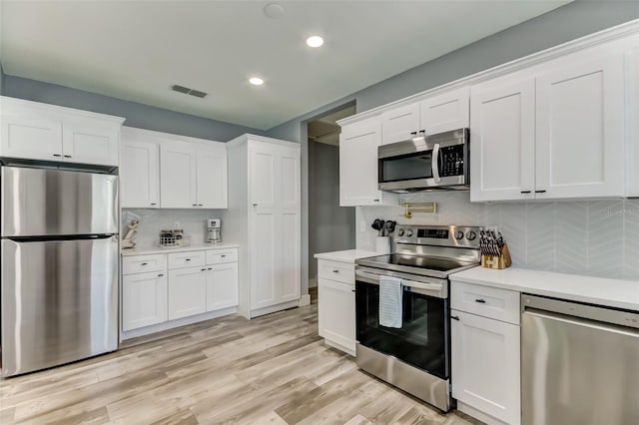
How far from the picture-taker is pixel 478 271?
2117 millimetres

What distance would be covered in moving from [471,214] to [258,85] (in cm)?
263

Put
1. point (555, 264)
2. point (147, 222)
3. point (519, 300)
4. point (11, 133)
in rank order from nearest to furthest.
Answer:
point (519, 300)
point (555, 264)
point (11, 133)
point (147, 222)

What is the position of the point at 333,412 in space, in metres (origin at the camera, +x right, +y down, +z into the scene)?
(0.10, 1.38, 2.06)

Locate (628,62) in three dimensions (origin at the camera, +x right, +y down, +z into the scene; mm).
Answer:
(1692, -823, 1631)

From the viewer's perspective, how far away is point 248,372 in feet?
8.48

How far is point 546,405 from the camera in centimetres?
164

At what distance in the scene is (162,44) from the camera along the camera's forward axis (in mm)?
2566

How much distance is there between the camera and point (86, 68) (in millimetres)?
2971

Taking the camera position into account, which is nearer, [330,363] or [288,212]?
[330,363]

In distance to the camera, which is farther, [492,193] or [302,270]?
[302,270]

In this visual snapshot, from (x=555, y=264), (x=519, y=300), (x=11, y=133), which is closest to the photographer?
(x=519, y=300)

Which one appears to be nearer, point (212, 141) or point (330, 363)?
point (330, 363)

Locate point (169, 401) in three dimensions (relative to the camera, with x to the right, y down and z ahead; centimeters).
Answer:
(-110, 139, 218)

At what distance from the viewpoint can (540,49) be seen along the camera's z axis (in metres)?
2.24

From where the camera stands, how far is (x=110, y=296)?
298 cm

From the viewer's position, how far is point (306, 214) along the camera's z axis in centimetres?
450

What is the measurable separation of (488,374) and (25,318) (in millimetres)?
3679

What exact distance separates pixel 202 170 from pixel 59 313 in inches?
86.5

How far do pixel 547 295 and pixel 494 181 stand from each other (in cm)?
85

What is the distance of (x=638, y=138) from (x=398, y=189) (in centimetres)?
147

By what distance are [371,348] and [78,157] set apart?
3.28 metres

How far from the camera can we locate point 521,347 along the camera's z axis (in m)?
1.72
